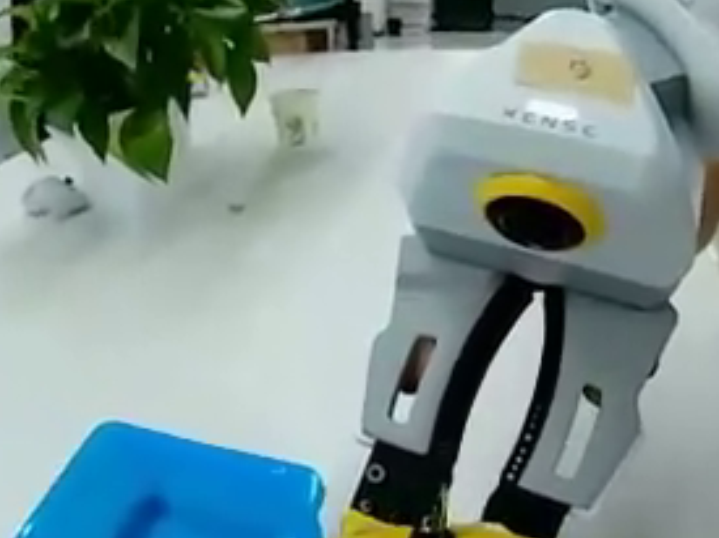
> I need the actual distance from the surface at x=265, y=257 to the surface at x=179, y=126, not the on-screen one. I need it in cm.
Approx. 16.9 cm
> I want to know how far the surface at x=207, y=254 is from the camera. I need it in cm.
Approx. 50.8 cm
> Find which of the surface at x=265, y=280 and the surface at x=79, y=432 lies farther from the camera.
The surface at x=265, y=280
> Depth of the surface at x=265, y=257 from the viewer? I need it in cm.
Approx. 49.1 cm
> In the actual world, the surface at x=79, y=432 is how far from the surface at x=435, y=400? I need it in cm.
Approx. 26.6 cm
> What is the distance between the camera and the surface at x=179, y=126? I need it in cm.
Approx. 52.5 cm
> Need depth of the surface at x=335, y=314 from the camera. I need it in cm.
Approx. 40.3 cm
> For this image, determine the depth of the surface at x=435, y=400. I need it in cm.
Approx. 15.3 cm
